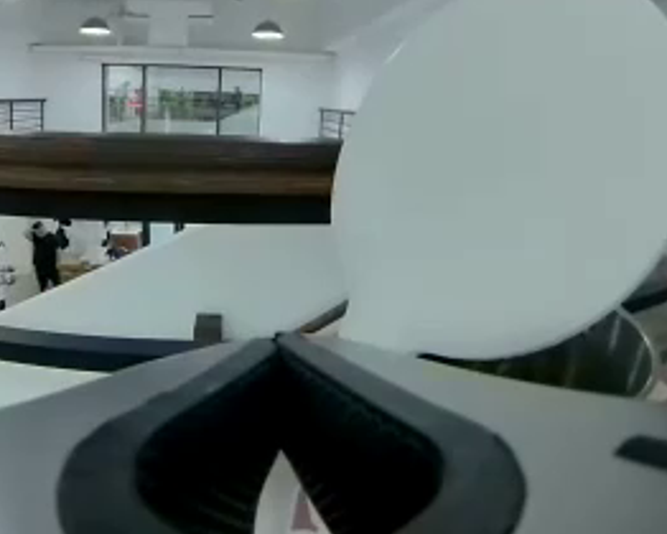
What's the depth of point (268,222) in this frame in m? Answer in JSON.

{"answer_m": 0.34}

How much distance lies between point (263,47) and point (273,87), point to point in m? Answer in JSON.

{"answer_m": 0.73}

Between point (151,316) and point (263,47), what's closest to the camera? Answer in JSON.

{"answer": "point (151,316)"}

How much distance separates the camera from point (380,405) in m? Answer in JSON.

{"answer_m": 0.08}

